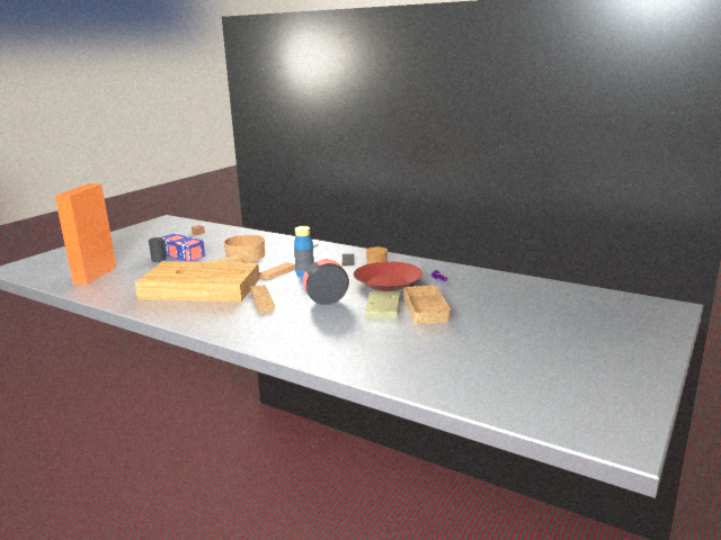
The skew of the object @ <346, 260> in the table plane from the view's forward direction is 0 deg.
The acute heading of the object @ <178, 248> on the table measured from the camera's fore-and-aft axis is 52 deg.
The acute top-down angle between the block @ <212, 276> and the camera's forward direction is 81 deg.
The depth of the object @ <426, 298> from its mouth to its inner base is 2.0 cm.
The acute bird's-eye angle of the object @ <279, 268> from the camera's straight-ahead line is 40 deg.
